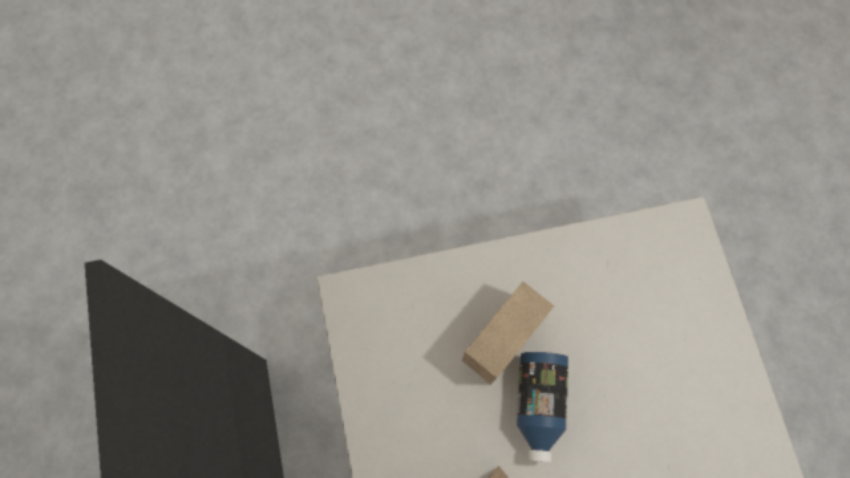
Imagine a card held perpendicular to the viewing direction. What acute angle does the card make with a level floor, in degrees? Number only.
17
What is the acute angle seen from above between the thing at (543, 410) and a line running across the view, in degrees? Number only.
85
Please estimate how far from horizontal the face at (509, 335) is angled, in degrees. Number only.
0
